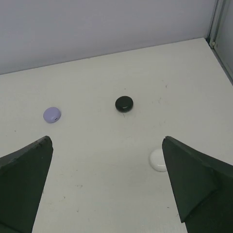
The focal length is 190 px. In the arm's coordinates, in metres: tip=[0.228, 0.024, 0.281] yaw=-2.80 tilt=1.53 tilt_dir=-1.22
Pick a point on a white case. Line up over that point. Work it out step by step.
White case: at (157, 160)
Spot straight below the gripper: (136, 211)
Offset right in the image ≈ 0.053 m
Offset up in the image ≈ 0.094 m
Image right, in the arm's axes = (cos(yaw), sin(yaw)) = (cos(-2.80), sin(-2.80)) = (-0.942, -0.335)
Image up, in the arm's axes = (-sin(yaw), cos(yaw)) = (0.335, -0.942)
Move = offset right × image right + offset up × image up = 0.053 × (-0.942, -0.335) + 0.094 × (0.335, -0.942) = (-0.018, -0.106) m
Target = tip + move = (0.228, 0.024) + (-0.018, -0.106) = (0.210, -0.082) m
Distance to move = √((-0.018)² + (-0.106)²) = 0.108 m
Already lined up (within 0.02 m)? 0.108 ≥ 0.02, so no
